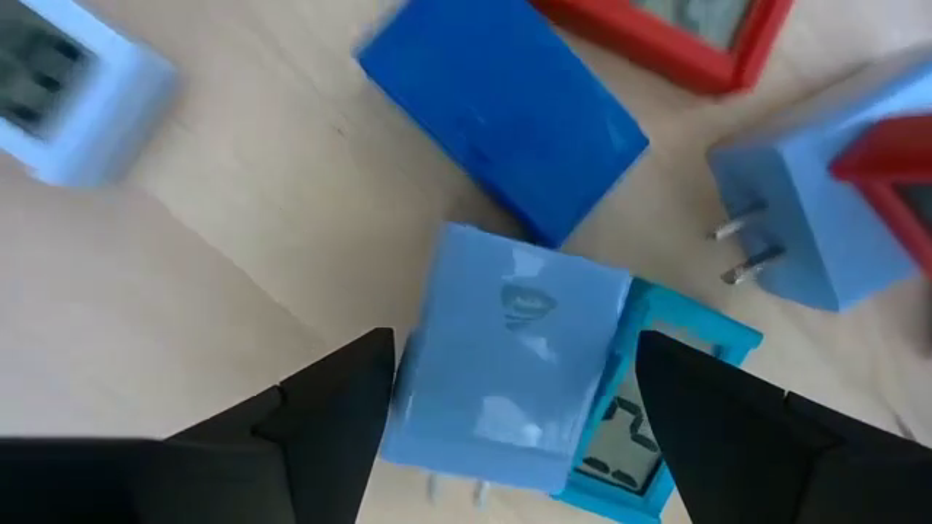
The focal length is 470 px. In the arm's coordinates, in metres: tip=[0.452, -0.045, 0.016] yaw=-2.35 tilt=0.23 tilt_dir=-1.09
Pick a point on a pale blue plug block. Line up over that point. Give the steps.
Pale blue plug block: at (503, 373)
Going straight down, the gripper lands at: (513, 348)
Gap right in the picture ≈ -0.004 m
Gap up in the picture ≈ -0.001 m
Picture right, in the arm's axes = (cos(yaw), sin(yaw)) = (cos(-2.35), sin(-2.35)) = (-0.703, -0.711)
Picture up, in the arm's axes = (-sin(yaw), cos(yaw)) = (0.711, -0.703)
Move = gap right × picture right + gap up × picture up = -0.004 × (-0.703, -0.711) + (-0.001) × (0.711, -0.703) = (0.002, 0.004) m
New position = tip + move = (0.452, -0.045) + (0.002, 0.004) = (0.454, -0.041) m
Length of the move = √(0.002² + 0.004²) = 0.004 m
Lined up already (within 0.02 m)? 0.004 < 0.02, so yes
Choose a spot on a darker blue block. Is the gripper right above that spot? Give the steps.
Darker blue block: at (503, 117)
Going straight down, the gripper lands at: (513, 348)
Gap right in the picture ≈ -0.003 m
Gap up in the picture ≈ 0.052 m
Picture right, in the arm's axes = (cos(yaw), sin(yaw)) = (cos(-2.35), sin(-2.35)) = (-0.703, -0.711)
Picture up, in the arm's axes = (-sin(yaw), cos(yaw)) = (0.711, -0.703)
Move = gap right × picture right + gap up × picture up = -0.003 × (-0.703, -0.711) + 0.052 × (0.711, -0.703) = (0.039, -0.034) m
New position = tip + move = (0.452, -0.045) + (0.039, -0.034) = (0.491, -0.079) m
Length of the move = √(0.039² + (-0.034)²) = 0.052 m
Lined up (within 0.02 m)? 0.052 ≥ 0.02, so no
